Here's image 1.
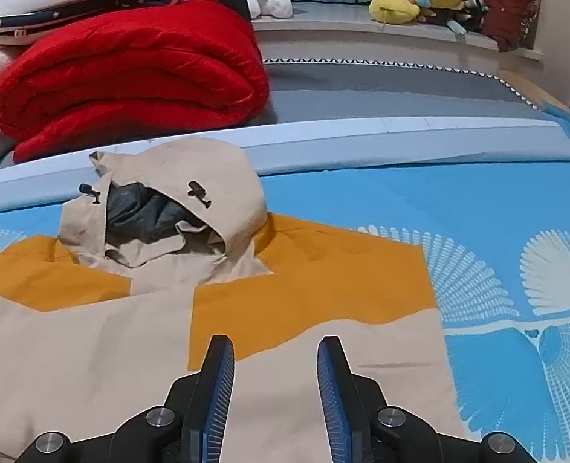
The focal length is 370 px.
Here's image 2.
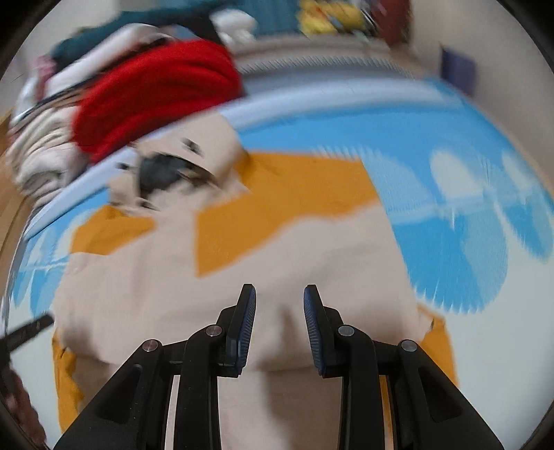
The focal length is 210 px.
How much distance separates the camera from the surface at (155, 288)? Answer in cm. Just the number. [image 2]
22.6
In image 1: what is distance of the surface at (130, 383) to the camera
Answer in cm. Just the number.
28.5
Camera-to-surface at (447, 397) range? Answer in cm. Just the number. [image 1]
26.3
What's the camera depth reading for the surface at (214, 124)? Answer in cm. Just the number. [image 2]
29.5
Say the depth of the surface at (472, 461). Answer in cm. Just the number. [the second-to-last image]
6.4
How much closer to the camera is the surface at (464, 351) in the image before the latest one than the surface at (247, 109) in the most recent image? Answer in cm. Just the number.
13.2
